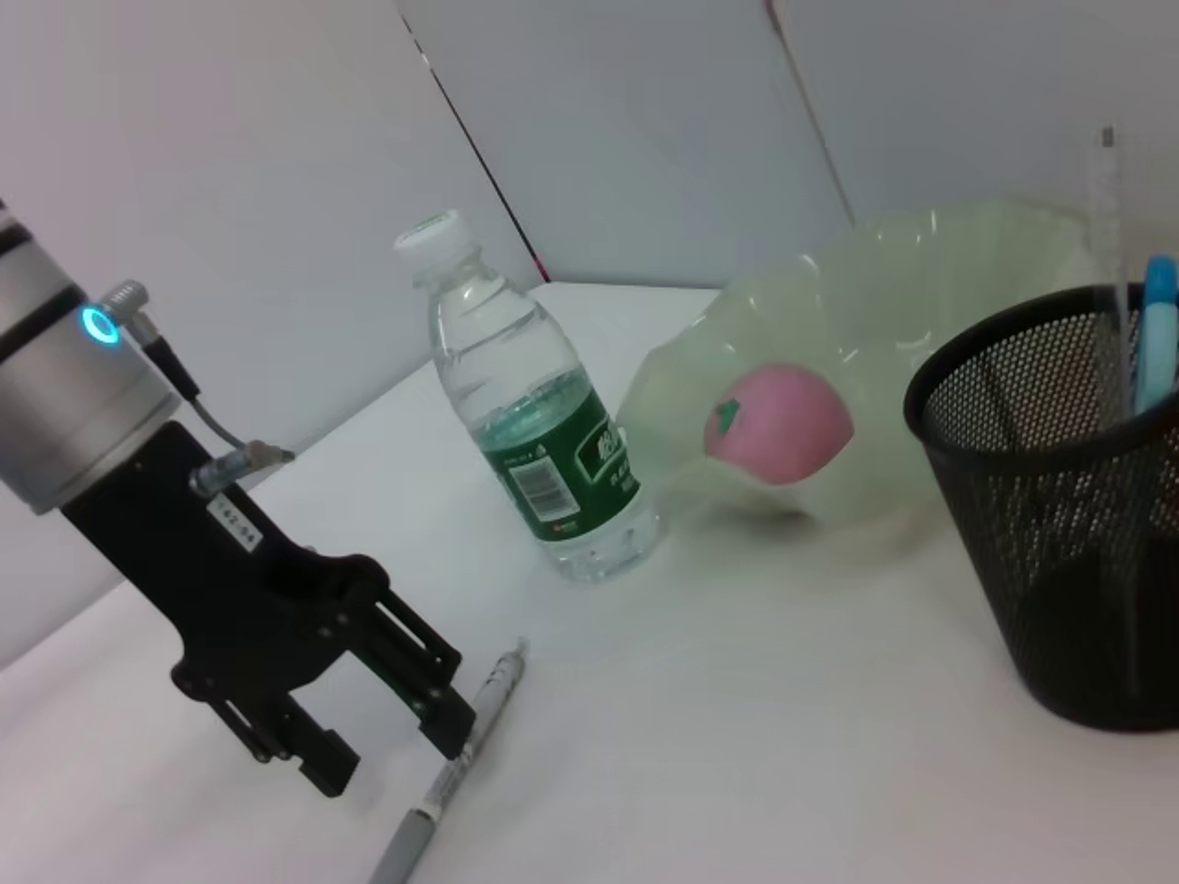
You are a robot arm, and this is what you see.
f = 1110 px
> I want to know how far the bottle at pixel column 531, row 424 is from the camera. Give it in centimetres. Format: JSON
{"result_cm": 48}
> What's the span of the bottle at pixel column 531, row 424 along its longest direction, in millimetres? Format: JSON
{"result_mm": 179}
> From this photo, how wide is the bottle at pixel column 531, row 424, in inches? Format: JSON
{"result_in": 2}
